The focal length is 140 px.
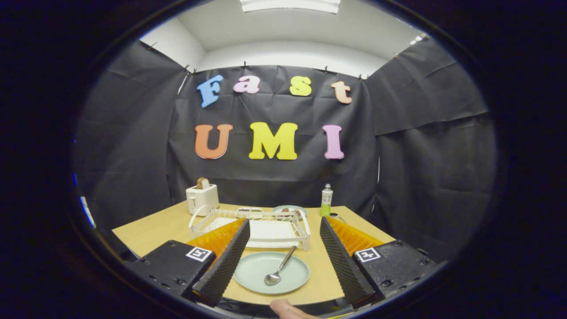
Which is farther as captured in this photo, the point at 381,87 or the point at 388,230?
the point at 381,87

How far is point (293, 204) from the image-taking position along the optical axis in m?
1.002

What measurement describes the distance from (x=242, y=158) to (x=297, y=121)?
51.2 centimetres

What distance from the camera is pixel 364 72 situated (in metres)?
1.092

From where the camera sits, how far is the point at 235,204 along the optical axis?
95.7 cm

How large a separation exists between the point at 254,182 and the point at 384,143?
42.89 inches

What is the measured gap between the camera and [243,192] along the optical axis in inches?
38.03

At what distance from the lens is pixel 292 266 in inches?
11.99

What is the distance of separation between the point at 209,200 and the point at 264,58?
145.8cm

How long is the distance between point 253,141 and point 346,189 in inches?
32.45

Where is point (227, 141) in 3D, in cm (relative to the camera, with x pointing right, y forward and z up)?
(-43.5, 95.2, 18.7)

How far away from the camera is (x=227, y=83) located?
3.106ft

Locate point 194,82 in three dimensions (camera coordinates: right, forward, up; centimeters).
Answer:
(-87.3, 89.0, 87.0)

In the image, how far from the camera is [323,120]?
3.437 ft

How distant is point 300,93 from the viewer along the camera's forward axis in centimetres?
103.3

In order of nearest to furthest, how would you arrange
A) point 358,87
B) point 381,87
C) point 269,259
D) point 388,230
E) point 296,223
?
1. point 269,259
2. point 296,223
3. point 388,230
4. point 381,87
5. point 358,87

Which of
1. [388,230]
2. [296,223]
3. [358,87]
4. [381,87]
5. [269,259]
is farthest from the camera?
[358,87]

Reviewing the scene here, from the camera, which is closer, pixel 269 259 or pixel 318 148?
pixel 269 259

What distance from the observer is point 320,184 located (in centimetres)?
102.8

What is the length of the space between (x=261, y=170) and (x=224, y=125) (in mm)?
474

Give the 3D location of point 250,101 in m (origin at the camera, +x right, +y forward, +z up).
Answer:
(-0.282, 0.978, 0.548)

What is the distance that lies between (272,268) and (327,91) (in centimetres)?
137.5
